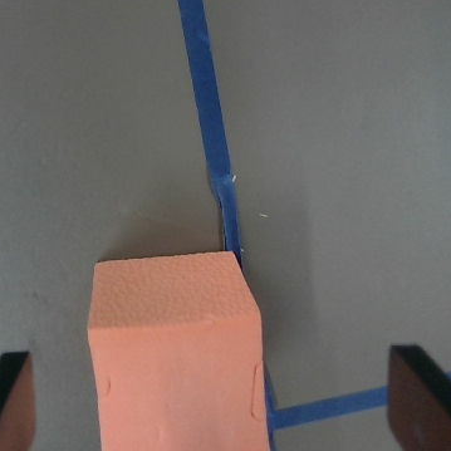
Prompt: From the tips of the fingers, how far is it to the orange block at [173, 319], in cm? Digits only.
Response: 3.6

